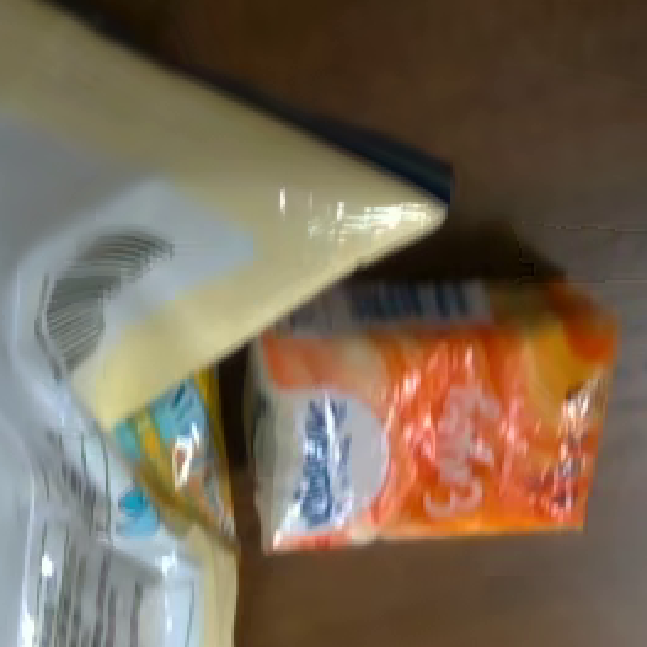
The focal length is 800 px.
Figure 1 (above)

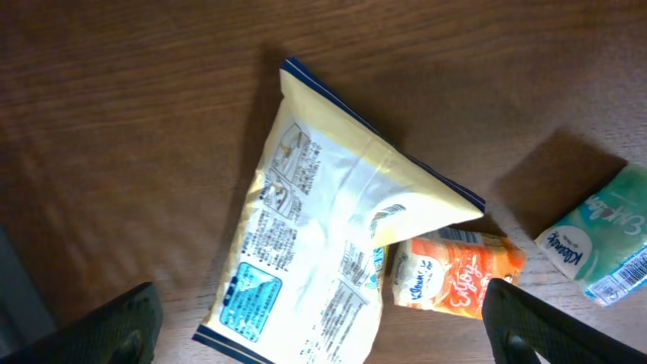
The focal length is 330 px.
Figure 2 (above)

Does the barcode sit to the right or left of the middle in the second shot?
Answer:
right
